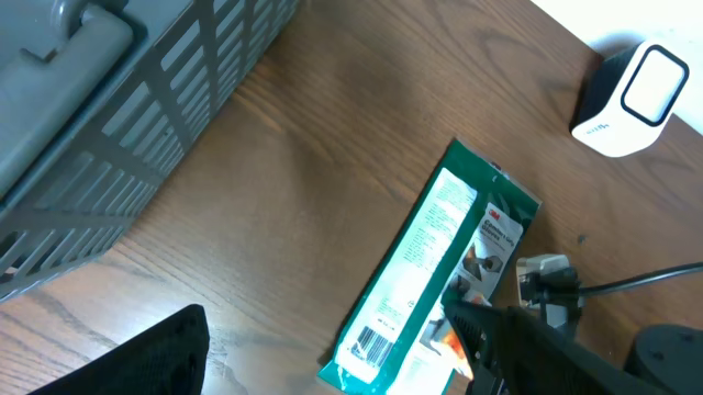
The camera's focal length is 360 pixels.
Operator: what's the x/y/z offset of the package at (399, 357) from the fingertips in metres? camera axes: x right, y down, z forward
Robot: [0.047, 0.130, 0.271]
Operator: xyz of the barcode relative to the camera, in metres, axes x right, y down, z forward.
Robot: [0.018, 0.150, 0.360]
